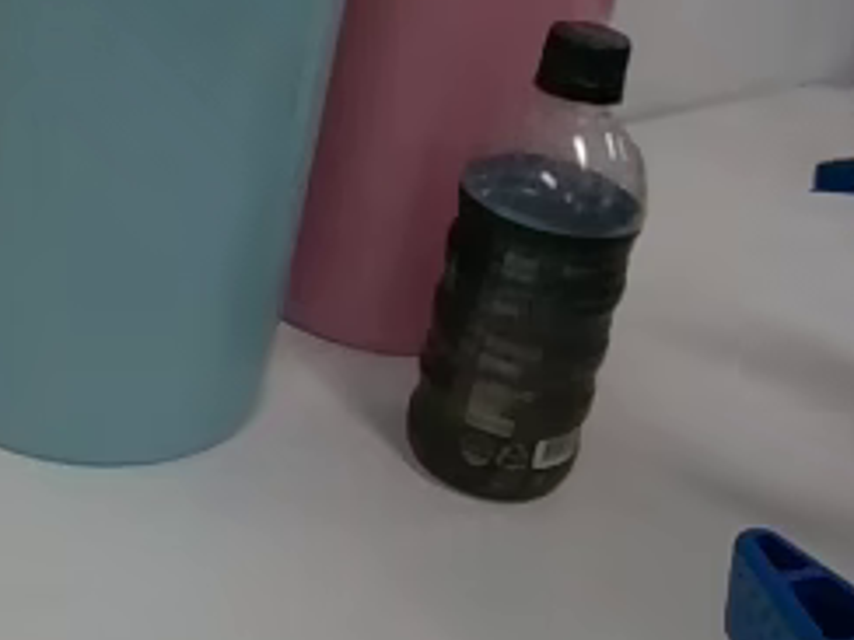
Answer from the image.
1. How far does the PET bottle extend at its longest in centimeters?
17.9
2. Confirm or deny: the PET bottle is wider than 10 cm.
No
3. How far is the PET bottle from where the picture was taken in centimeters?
47.7
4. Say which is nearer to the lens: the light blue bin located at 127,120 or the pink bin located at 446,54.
light blue bin
